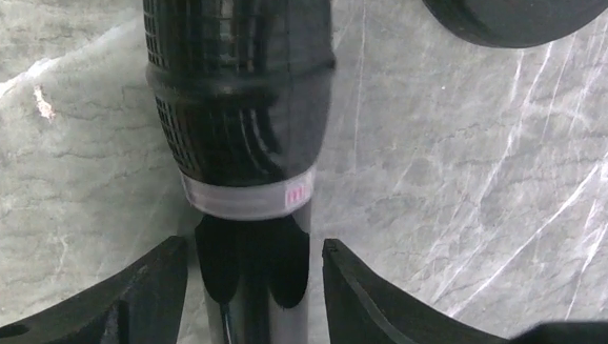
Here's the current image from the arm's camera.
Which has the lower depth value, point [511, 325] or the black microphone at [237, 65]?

black microphone at [237, 65]

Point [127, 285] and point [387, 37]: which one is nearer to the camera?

point [127, 285]

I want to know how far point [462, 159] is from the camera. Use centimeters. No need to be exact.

19

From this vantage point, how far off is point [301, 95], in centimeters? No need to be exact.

11

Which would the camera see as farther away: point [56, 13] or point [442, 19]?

point [442, 19]

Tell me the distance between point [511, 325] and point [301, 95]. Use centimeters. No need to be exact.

22

